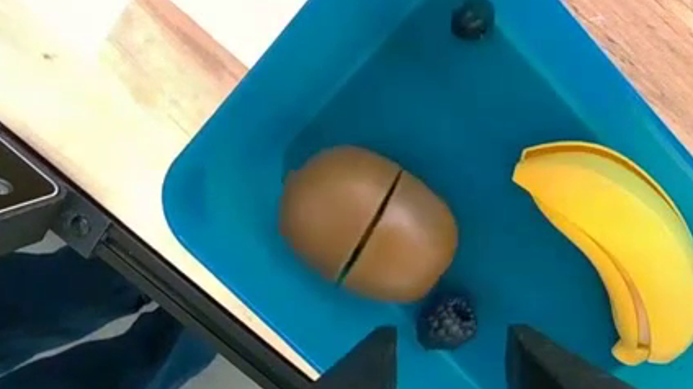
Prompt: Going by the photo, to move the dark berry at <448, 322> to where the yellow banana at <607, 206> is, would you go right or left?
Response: Right.

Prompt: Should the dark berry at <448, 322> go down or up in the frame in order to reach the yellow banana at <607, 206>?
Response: Up.

